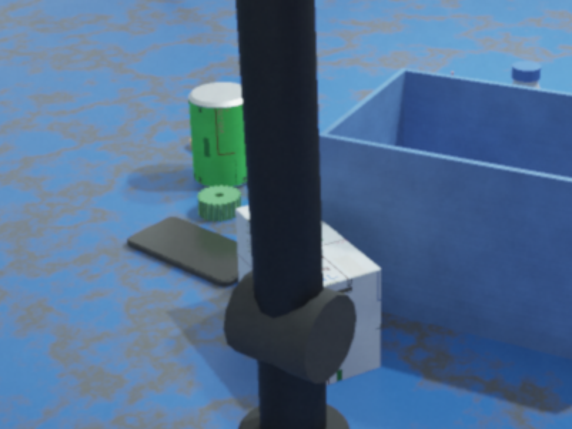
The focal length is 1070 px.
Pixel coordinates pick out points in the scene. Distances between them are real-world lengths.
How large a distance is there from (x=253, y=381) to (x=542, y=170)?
38.4 cm

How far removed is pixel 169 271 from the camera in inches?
43.02

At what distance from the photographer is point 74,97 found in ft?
5.069

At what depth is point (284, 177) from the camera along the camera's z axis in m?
0.685

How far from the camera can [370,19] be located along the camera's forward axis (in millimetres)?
1857

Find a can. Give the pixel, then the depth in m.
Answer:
(217, 134), 1.223 m

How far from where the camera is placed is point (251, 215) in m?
0.715

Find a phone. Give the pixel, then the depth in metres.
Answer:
[190, 250], 1.114 metres

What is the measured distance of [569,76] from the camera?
157.6 centimetres

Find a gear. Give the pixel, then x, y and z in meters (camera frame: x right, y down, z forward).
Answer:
(218, 203), at (-0.074, -0.013, 1.180)

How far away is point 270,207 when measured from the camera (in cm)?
69.7

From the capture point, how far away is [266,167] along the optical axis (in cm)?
68.4

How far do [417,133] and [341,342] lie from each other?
1.404 ft

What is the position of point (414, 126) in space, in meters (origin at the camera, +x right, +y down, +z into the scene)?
(0.137, -0.095, 1.137)

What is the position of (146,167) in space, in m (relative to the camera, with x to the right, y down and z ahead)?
(-0.173, -0.058, 1.322)
